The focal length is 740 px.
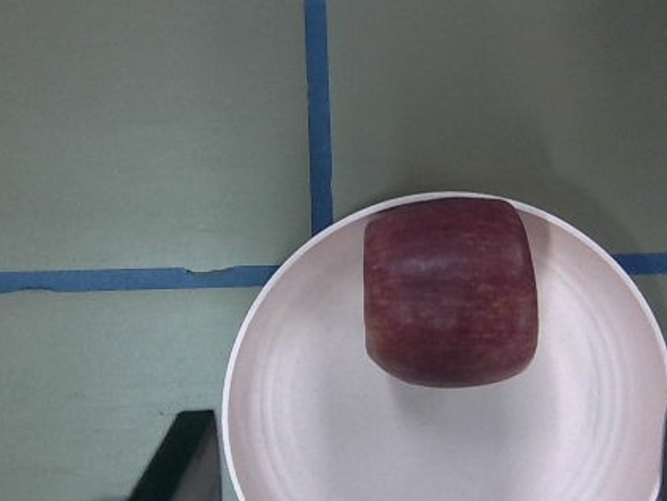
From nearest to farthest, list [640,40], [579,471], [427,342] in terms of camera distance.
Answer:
[427,342] < [640,40] < [579,471]

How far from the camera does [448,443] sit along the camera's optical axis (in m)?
0.345

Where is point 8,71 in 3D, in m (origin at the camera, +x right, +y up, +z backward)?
(-0.143, 0.079, -0.337)

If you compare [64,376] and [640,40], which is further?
[64,376]

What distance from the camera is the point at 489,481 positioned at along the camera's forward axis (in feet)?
1.135

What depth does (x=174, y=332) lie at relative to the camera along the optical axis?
34.9cm

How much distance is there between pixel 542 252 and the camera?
0.320m

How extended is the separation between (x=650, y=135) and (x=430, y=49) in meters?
0.106

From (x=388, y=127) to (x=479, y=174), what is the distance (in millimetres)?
47

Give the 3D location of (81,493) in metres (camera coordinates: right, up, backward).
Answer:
(-0.120, -0.116, -0.363)

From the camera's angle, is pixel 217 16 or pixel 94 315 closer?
pixel 217 16

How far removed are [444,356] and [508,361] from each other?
0.076ft

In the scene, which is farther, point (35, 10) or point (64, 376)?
point (64, 376)

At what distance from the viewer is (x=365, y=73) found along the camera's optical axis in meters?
0.328

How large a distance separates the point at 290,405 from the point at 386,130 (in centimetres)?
13.3

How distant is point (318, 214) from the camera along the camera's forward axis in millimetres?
338

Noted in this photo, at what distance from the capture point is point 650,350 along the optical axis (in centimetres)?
31.3

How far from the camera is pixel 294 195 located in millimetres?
337

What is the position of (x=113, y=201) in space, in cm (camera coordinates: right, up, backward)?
(-9.9, 2.2, -34.2)

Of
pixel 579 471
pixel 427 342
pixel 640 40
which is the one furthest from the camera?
pixel 579 471

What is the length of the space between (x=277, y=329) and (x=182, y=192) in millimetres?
76

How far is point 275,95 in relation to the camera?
331mm

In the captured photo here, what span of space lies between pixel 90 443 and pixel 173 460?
256 mm
